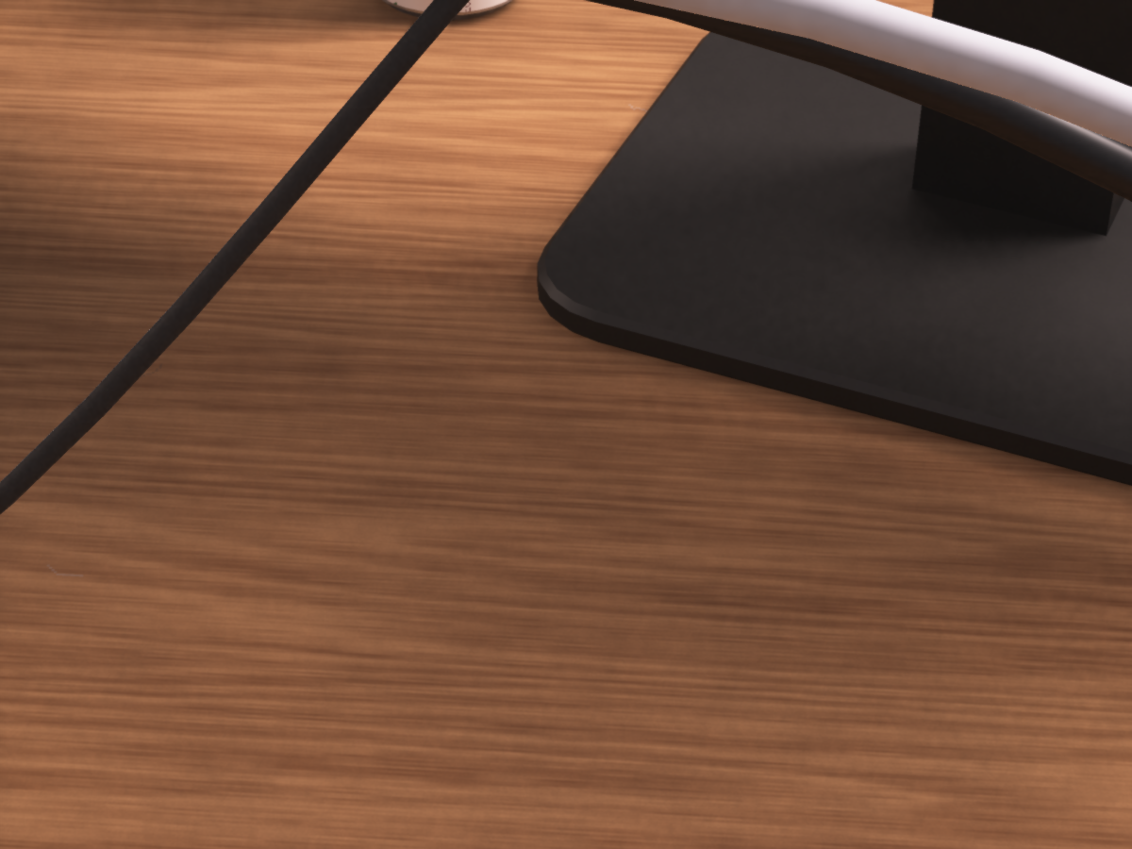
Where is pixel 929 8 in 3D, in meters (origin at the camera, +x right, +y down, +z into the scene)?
(0.113, -0.129, 0.864)

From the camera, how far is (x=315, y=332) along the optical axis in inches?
28.62

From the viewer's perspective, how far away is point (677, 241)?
2.444 ft

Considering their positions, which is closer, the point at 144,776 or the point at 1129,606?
the point at 144,776

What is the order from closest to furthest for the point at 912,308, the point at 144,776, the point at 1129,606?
the point at 144,776, the point at 1129,606, the point at 912,308

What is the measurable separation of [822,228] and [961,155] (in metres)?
0.043

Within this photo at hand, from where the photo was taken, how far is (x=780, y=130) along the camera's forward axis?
789mm

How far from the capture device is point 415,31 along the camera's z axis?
42.2 centimetres

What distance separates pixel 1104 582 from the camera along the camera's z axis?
656 millimetres

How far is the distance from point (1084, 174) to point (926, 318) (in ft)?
0.975

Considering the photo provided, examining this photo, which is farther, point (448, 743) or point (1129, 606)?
point (1129, 606)

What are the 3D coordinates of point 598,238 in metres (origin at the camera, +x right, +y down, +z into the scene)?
(0.009, -0.050, 0.746)

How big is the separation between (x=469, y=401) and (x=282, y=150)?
128mm

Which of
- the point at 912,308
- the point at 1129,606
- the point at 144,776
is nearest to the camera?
the point at 144,776

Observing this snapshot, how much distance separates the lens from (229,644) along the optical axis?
2.079 feet

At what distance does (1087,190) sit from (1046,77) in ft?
1.363

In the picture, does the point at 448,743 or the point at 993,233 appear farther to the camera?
the point at 993,233

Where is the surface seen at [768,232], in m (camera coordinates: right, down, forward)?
(0.055, -0.052, 0.749)

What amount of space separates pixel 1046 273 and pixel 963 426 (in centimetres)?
6.7

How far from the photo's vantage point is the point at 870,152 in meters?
0.781

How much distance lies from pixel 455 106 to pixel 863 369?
17.5 cm

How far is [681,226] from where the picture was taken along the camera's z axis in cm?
75.0

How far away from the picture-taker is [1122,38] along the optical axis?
28.11 inches
